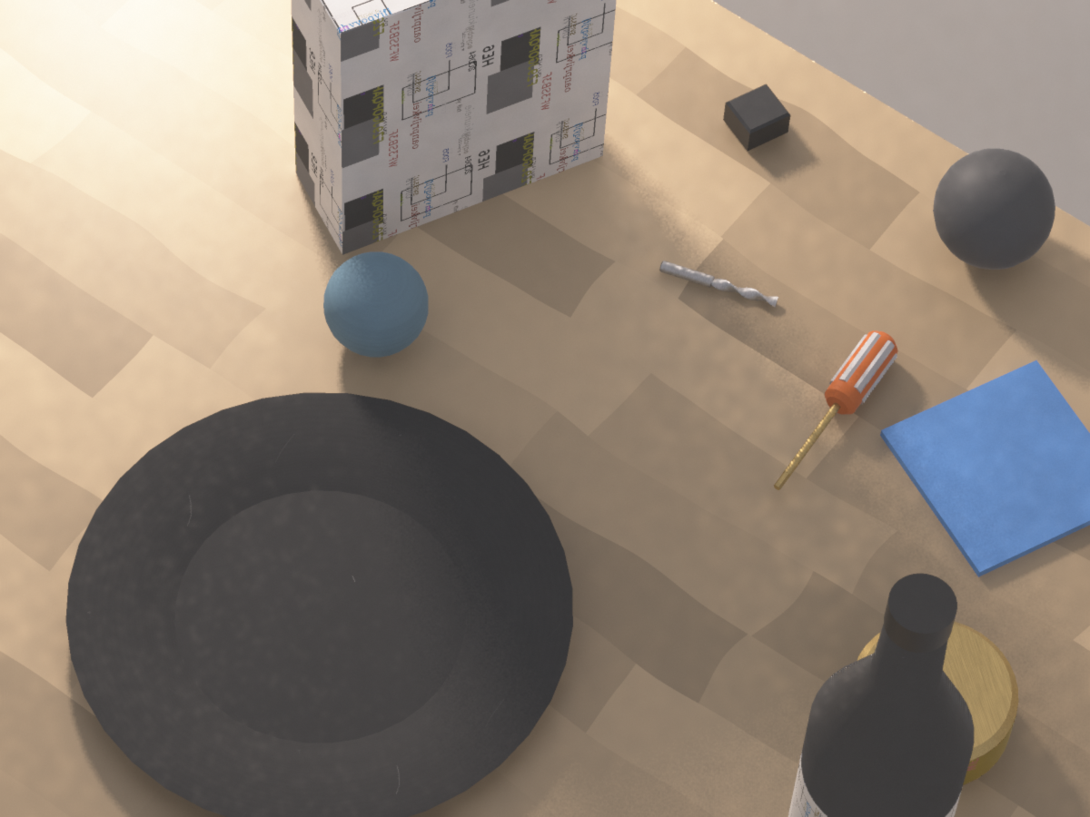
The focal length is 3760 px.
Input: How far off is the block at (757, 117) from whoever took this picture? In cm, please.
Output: 211 cm
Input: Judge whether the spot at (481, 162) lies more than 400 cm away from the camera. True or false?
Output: false
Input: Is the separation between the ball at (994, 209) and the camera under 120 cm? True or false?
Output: false
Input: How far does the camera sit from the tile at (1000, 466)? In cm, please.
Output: 201 cm
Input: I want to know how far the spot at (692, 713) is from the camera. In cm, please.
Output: 193 cm
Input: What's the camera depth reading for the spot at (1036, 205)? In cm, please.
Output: 204 cm
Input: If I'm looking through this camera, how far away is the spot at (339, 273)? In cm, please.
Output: 201 cm
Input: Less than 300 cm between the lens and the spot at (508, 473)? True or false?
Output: true
